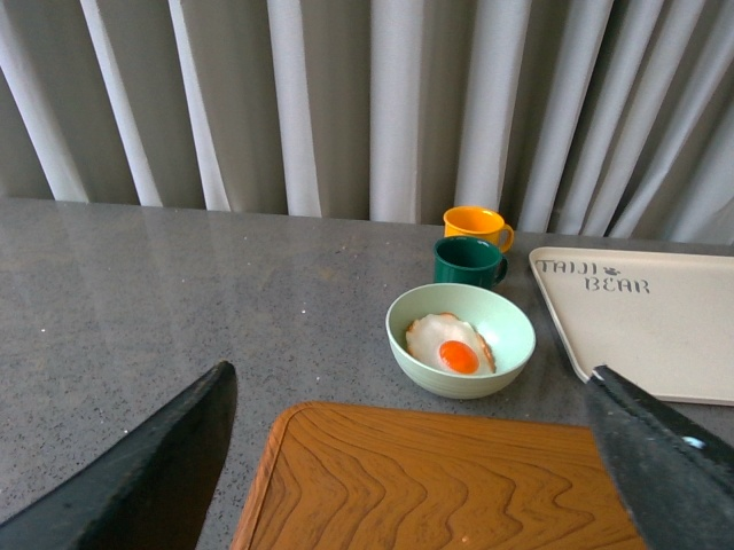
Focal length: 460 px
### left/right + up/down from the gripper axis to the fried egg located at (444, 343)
Right: 6 cm, down: 19 cm

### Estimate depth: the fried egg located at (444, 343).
42 cm

